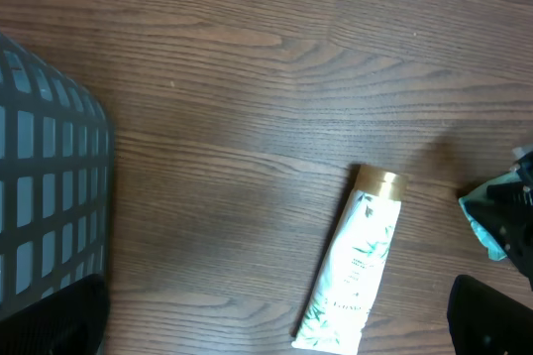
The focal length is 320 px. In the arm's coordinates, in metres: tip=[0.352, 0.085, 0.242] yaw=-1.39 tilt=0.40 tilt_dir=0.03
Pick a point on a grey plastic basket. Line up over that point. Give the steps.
Grey plastic basket: pixel (36, 135)
Going straight down, the gripper lands at: (257, 197)
Error right in the image ≈ -0.127 m
Error up in the image ≈ 0.053 m
Image right, in the arm's axes = (cos(yaw), sin(yaw)) = (cos(-1.39), sin(-1.39)) = (0.180, -0.984)
Image up, in the arm's axes = (-sin(yaw), cos(yaw)) = (0.984, 0.180)
Move = error right × image right + error up × image up = -0.127 × (0.180, -0.984) + 0.053 × (0.984, 0.180) = (0.029, 0.135) m
Target = tip + move = (0.352, 0.085) + (0.029, 0.135) = (0.381, 0.220) m
Distance to move = √(0.029² + 0.135²) = 0.138 m
Lined up before the move (within 0.02 m)? 0.138 ≥ 0.02, so no
